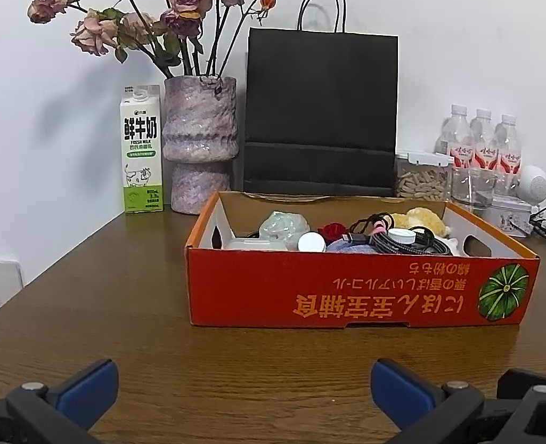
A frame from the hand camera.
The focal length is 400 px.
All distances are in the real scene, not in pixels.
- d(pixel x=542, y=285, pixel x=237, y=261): 41.2 cm.
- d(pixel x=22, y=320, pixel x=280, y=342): 24.6 cm.
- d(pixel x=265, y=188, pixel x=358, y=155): 16.9 cm.
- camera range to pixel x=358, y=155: 65.8 cm.
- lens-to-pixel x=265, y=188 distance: 67.6 cm.
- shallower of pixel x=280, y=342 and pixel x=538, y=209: Pixel x=280, y=342.
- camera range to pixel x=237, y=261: 30.9 cm.
